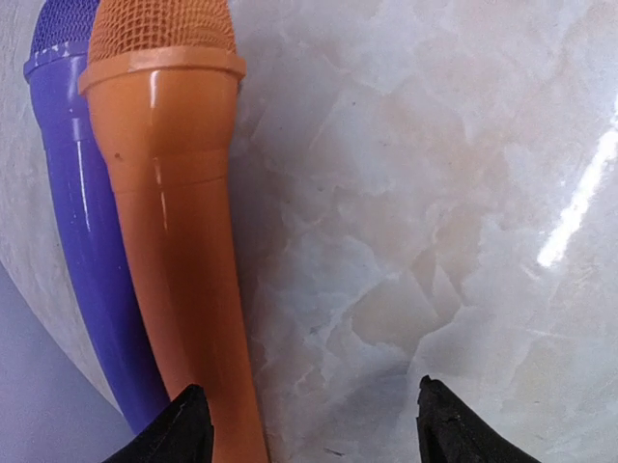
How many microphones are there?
Two
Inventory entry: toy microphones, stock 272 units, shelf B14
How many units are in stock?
272 units
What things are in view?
An orange microphone, a purple microphone, a marbled surface and two dark gripper tips.
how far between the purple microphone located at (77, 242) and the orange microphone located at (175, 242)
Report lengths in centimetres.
roughly 5.1 cm
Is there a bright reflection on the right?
Yes, there is.
